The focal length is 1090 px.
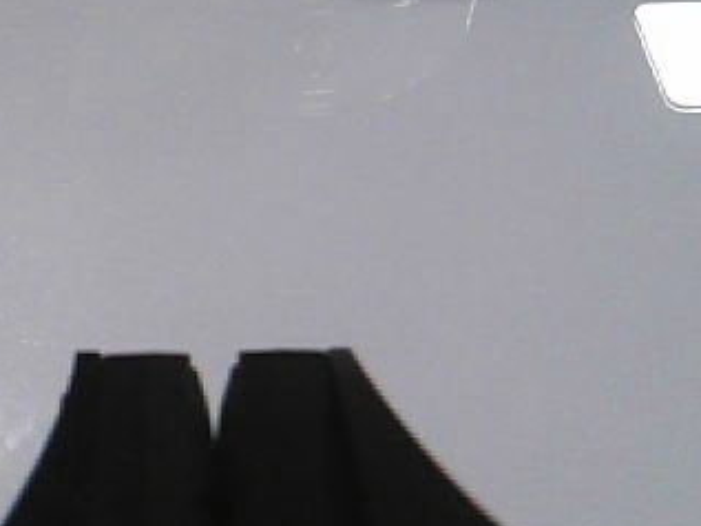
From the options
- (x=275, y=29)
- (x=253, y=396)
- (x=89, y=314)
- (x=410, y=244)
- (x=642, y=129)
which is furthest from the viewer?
(x=275, y=29)

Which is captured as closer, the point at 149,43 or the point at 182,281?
the point at 182,281

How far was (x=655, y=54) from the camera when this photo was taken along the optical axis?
477 mm

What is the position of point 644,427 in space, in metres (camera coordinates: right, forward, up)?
(0.088, 0.359, -0.049)

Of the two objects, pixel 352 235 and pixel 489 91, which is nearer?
pixel 352 235

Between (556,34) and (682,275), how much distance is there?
136mm

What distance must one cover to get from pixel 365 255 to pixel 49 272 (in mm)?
113

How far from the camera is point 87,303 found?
0.375 m

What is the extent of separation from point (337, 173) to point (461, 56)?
9.1cm

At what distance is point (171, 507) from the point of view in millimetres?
91

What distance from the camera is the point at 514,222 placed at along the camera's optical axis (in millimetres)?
408

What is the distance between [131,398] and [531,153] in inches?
13.51

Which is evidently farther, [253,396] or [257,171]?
[257,171]

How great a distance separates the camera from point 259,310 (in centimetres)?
37.5

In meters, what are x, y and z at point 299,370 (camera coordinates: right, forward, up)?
(-0.005, 0.115, -0.011)

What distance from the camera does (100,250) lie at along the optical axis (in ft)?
1.279

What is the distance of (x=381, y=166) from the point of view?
422 millimetres

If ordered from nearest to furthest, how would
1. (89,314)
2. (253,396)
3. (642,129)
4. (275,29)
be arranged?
(253,396) < (89,314) < (642,129) < (275,29)

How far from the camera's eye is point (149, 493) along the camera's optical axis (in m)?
0.092

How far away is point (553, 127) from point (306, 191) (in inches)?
4.13

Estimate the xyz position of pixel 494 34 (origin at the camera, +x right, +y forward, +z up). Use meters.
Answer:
(0.063, 0.480, 0.100)

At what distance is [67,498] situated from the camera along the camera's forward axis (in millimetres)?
90
